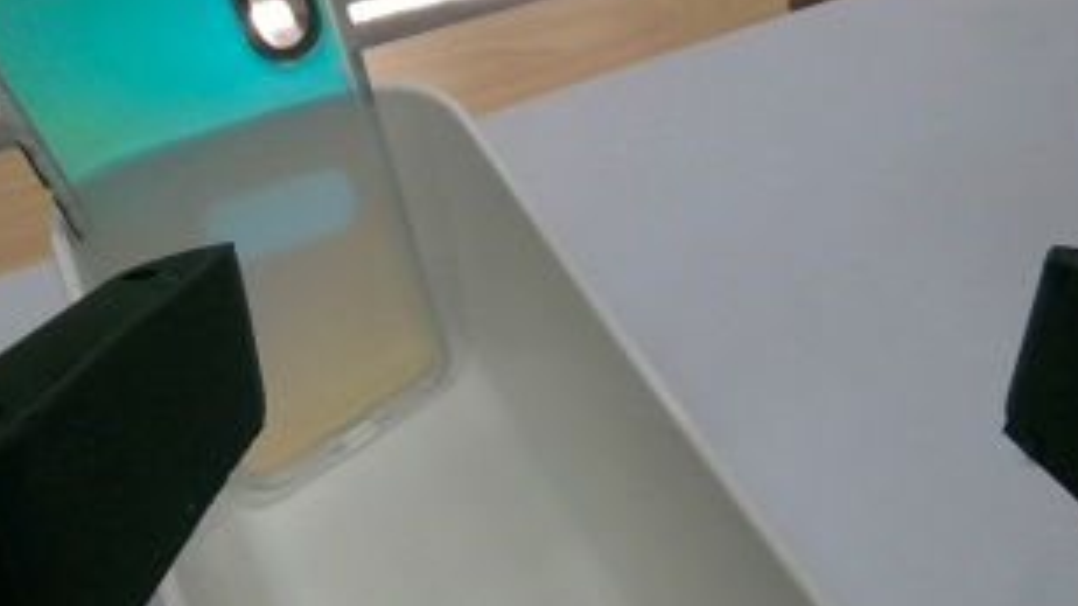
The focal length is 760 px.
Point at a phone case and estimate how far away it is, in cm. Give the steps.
Pixel: (190, 117)
Edges: (74, 253), (370, 94)
Apparent size = sqrt((370 - 74)^2 + (253 - 94)^2) = 336 px
True size: about 7.6 cm
Distance = focal length * true size / apparent size = 760 * 7.6 / 336 = 17.2 cm
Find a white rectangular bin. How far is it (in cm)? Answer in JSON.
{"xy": [516, 590], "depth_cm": 21.7}
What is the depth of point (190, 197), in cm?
18.2
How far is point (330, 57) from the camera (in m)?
0.178
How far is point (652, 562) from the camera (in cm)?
19.4
